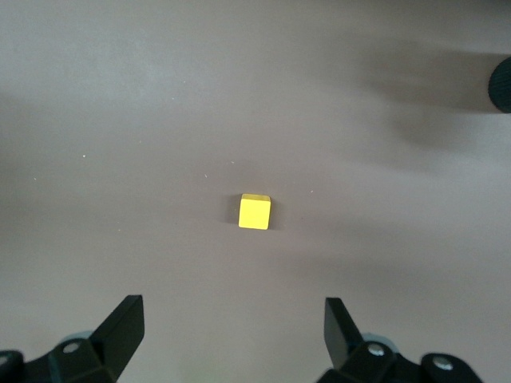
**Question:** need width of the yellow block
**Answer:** 1.9 in

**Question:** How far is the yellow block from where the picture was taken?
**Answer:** 20.4 in

